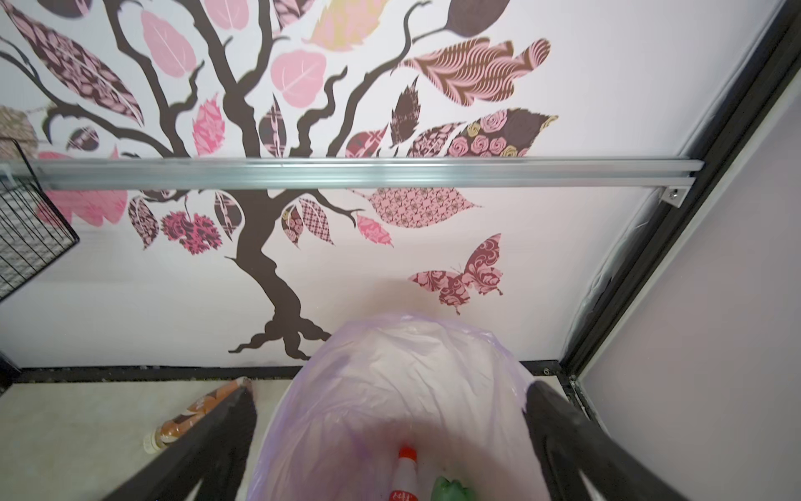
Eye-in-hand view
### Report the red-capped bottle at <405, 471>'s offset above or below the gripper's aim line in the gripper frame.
Go 40.0 cm down.

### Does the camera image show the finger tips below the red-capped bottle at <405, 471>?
No.

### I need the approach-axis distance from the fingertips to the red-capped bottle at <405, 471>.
The red-capped bottle at <405, 471> is 17.0 cm ahead.

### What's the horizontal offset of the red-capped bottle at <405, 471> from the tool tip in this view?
2.8 cm right, approximately.

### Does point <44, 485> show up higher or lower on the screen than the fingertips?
In the picture, point <44, 485> appears lower than the fingertips.

